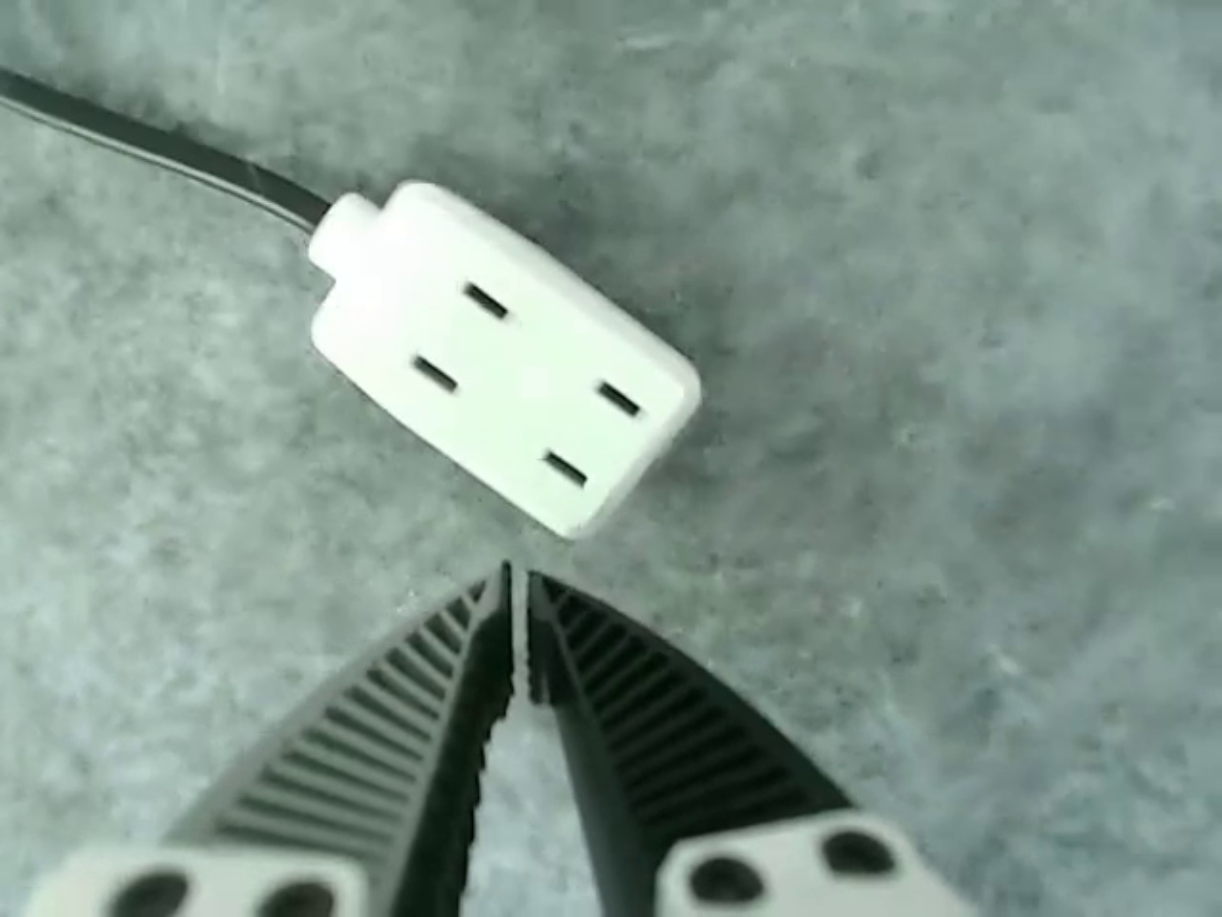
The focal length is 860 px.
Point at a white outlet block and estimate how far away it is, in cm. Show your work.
Pixel: (505, 384)
Opposite edges: (322, 224), (645, 467)
Size in pixels = sqrt((645 - 322)^2 + (467 - 224)^2) = 404 px
True size ≈ 5.1 cm
Distance = focal length * true size / size in pixels = 860 * 5.1 / 404 = 10.9 cm
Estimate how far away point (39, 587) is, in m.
0.137
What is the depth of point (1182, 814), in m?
0.136
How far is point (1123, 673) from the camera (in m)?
0.131
